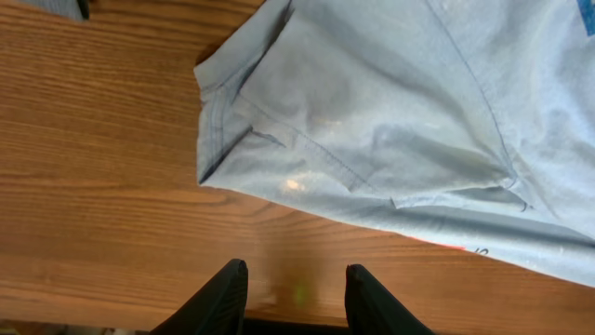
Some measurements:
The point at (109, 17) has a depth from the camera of 7.5 inches.
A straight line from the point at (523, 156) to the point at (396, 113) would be 4.5 inches long.
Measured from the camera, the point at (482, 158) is 9.5 inches away.
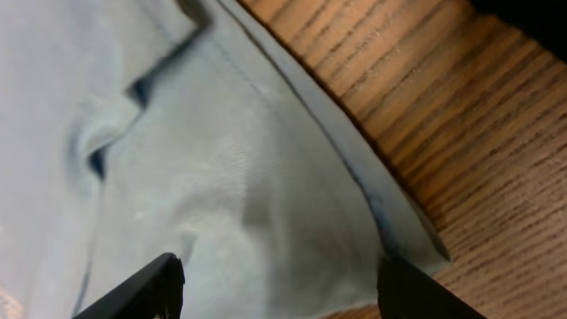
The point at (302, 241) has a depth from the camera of 5.0 inches.
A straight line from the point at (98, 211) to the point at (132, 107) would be 2.4 inches long.
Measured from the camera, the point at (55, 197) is 6.9 inches away.
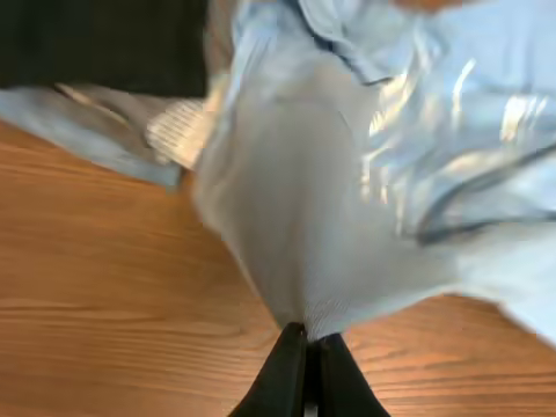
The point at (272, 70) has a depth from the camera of 14.1 inches.
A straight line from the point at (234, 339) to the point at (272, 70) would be 11.1 inches long.
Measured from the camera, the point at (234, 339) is 16.3 inches away.
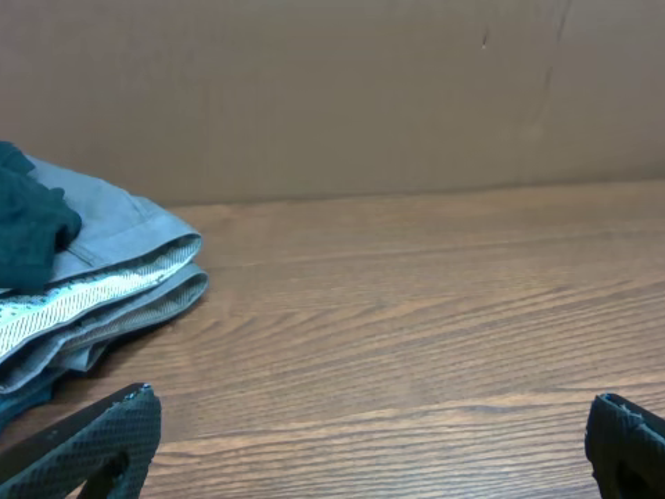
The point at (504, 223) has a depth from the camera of 21.4 inches.
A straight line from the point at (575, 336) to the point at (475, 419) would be 5.2 inches long.
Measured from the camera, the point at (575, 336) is 14.1 inches away.
